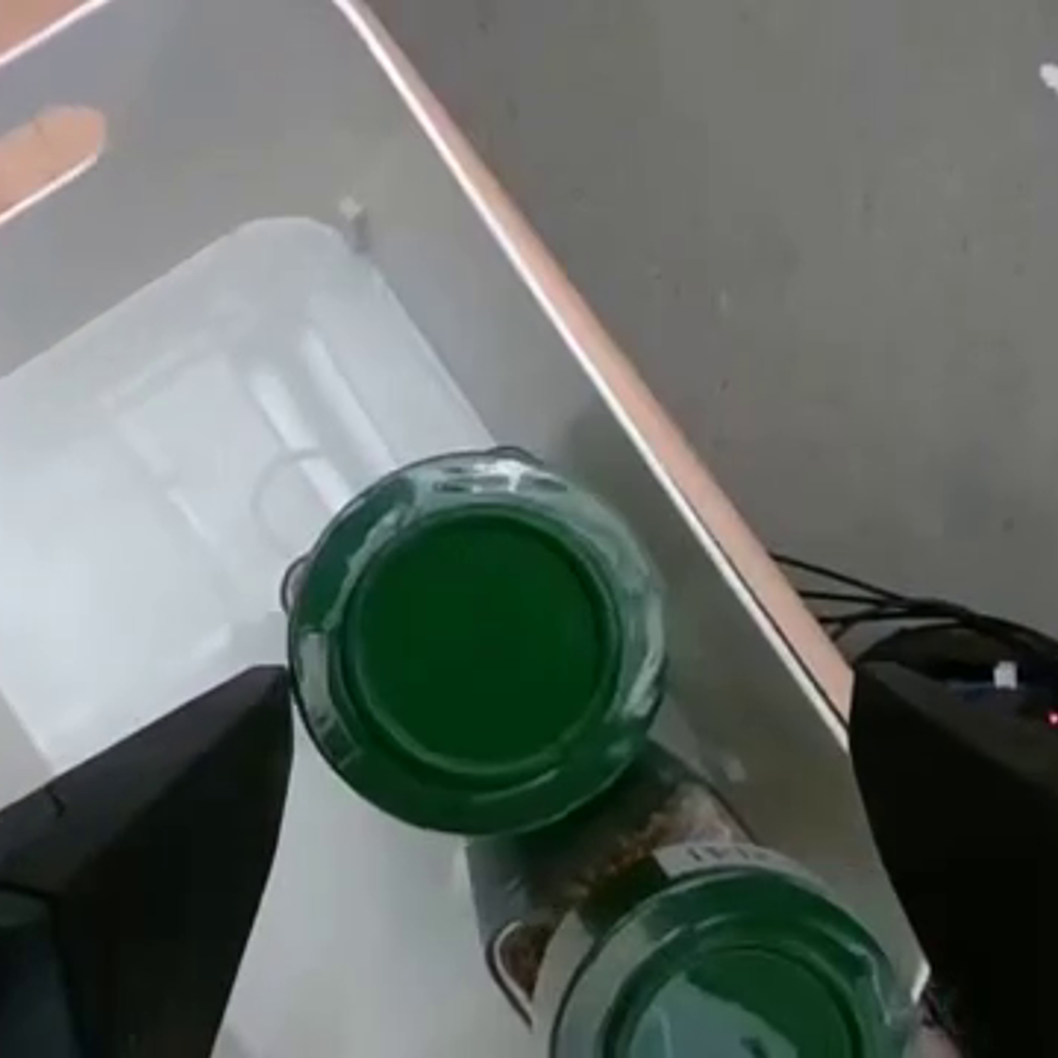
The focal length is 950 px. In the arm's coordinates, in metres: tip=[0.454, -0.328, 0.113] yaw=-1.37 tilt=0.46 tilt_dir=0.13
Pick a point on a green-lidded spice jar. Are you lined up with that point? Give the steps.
Green-lidded spice jar: pixel (680, 950)
Spot straight below the gripper: (566, 696)
Error right in the image ≈ 0.011 m
Error up in the image ≈ -0.027 m
Image right, in the arm's axes = (cos(yaw), sin(yaw)) = (cos(-1.37), sin(-1.37)) = (0.199, -0.980)
Image up, in the arm's axes = (-sin(yaw), cos(yaw)) = (0.980, 0.199)
Move = error right * image right + error up * image up = 0.011 * (0.199, -0.980) + (-0.027) * (0.980, 0.199) = (-0.024, -0.016) m
New position = tip + move = (0.454, -0.328) + (-0.024, -0.016) = (0.430, -0.344) m
Distance to move = sqrt((-0.024)^2 + (-0.016)^2) = 0.029 m
Lined up (within 0.02 m)? 0.029 >= 0.02, so no
